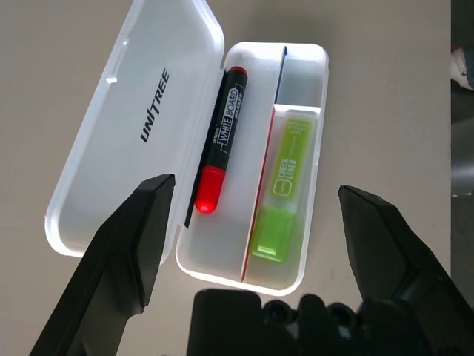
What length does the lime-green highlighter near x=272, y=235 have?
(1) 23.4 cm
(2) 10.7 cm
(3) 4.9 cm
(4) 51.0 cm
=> 2
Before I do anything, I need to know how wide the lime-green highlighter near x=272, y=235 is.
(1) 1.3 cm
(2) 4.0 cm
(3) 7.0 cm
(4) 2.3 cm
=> 4
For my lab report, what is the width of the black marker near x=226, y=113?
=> 1.7 cm
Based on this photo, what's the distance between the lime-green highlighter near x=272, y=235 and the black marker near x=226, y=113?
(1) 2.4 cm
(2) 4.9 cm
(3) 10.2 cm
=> 3
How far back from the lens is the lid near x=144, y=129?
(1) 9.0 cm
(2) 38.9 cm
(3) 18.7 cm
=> 3
